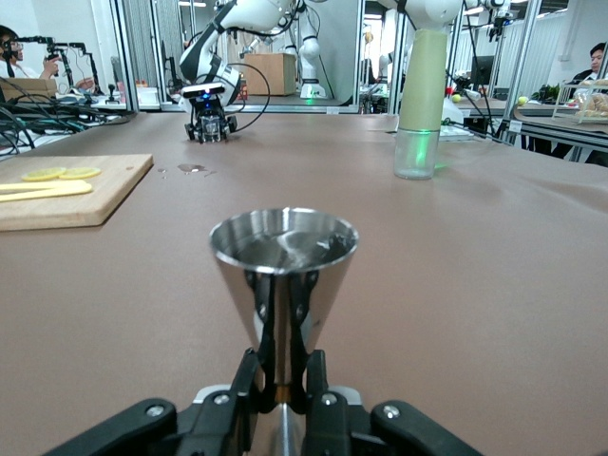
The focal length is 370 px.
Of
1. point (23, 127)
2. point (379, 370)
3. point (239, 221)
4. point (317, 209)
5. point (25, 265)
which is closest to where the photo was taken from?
point (239, 221)

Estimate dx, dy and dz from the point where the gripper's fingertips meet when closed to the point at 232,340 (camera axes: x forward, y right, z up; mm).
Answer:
(80, -39, -10)

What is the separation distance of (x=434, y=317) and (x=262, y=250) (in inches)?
7.57

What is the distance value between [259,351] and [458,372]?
152 mm

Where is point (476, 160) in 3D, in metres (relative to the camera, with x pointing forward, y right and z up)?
(0.819, 0.378, 0.161)

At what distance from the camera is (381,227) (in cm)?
43.8

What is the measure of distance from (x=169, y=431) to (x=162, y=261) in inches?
10.04

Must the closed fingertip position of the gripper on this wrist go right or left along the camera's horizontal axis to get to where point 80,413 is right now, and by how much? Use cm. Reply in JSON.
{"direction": "left", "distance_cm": 10.7}

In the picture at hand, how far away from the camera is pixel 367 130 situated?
1.22 metres

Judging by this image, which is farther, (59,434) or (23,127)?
(23,127)

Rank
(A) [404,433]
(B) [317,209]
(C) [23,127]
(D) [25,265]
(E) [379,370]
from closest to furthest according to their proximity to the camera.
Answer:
(A) [404,433] → (E) [379,370] → (D) [25,265] → (B) [317,209] → (C) [23,127]

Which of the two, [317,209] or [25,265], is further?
[317,209]

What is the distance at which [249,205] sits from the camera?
498 millimetres

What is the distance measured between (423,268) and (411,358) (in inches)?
5.03

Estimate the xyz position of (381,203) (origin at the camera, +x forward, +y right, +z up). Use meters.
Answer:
(0.520, 0.104, 0.040)

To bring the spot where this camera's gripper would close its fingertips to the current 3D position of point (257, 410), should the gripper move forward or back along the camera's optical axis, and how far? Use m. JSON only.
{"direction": "back", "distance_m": 0.021}

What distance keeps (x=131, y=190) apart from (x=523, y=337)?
20.69 inches

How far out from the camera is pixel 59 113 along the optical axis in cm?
126.5

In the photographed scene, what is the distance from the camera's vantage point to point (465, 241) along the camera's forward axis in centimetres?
40.4

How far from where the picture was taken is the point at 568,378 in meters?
0.22

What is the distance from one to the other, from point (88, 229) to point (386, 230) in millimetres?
337

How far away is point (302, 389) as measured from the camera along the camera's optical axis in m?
0.13

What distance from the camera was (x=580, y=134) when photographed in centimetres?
156.6

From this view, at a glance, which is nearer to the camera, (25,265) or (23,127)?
(25,265)

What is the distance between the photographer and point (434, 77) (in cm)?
59.2

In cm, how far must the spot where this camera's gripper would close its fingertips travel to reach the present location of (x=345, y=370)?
7.0

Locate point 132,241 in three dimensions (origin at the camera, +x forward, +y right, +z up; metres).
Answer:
(0.384, -0.183, -0.010)
